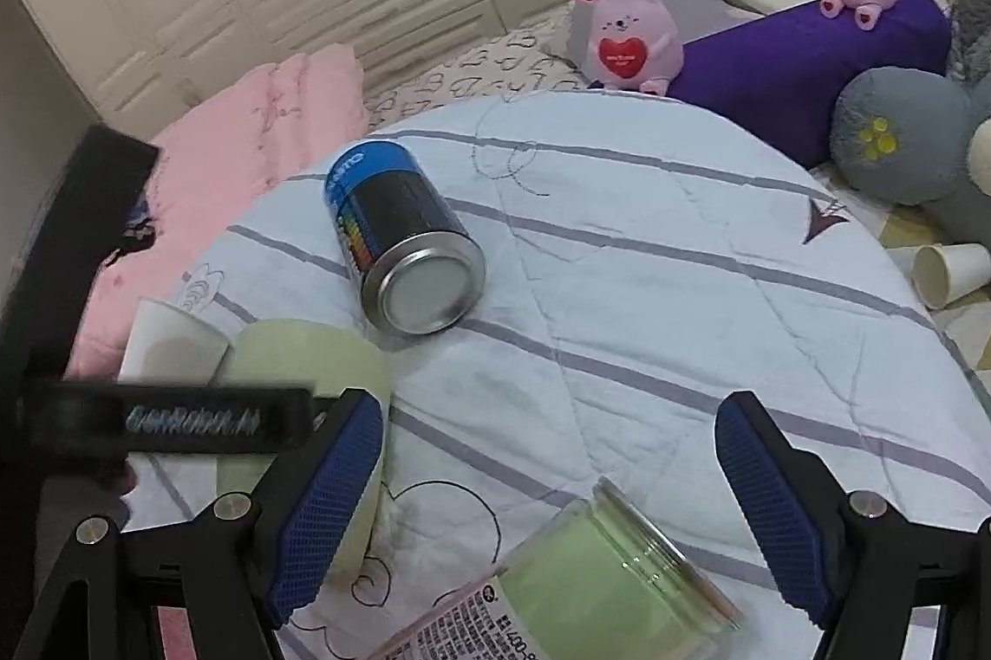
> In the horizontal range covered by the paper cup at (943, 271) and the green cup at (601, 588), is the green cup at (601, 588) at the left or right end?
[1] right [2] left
[2] left
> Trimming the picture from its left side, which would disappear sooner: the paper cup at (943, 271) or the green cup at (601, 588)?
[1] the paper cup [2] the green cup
[2] the green cup
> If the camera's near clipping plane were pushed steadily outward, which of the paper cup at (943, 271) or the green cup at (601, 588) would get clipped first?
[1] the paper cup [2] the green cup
[2] the green cup
